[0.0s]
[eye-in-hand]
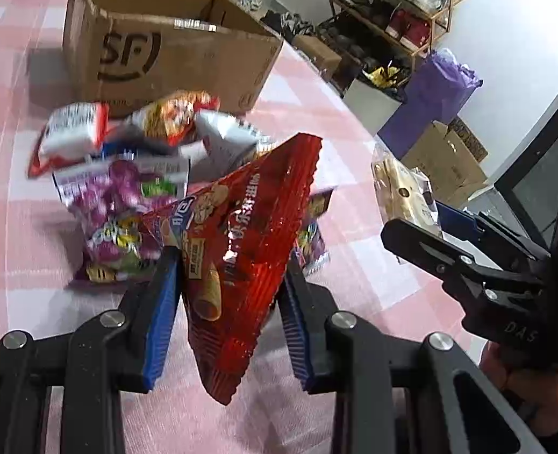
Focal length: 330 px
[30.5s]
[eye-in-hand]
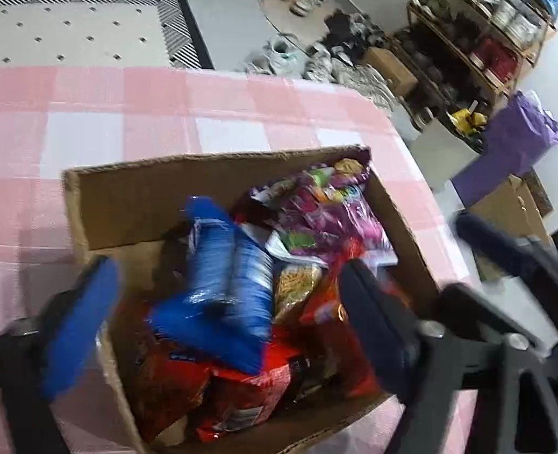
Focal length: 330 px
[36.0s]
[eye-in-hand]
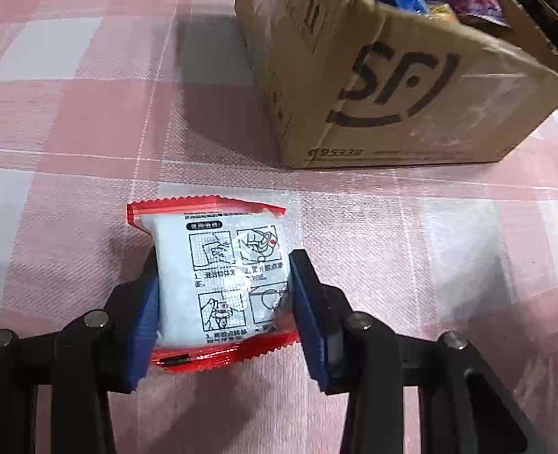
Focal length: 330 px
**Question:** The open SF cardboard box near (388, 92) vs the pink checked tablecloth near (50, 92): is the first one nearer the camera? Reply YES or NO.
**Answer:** YES

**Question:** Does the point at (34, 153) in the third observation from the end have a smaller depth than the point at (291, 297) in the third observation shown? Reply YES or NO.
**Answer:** NO

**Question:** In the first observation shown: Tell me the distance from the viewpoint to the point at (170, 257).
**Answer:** 10.4 cm

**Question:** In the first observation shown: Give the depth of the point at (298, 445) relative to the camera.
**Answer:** 21.3 cm

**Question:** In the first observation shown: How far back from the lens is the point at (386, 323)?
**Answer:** 32.5 cm

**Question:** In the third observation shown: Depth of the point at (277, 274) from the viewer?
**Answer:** 10.9 cm

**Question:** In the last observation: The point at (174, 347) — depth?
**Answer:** 9.5 cm

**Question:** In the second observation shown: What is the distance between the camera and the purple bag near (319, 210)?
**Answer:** 23.5 cm

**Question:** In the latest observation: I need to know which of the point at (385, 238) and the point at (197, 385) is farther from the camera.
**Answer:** The point at (385, 238)

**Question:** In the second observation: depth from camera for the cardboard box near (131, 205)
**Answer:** 21.0 cm

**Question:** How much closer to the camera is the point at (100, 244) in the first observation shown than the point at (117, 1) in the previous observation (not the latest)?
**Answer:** 110.4 cm

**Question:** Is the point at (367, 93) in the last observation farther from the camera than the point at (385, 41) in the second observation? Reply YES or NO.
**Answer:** NO

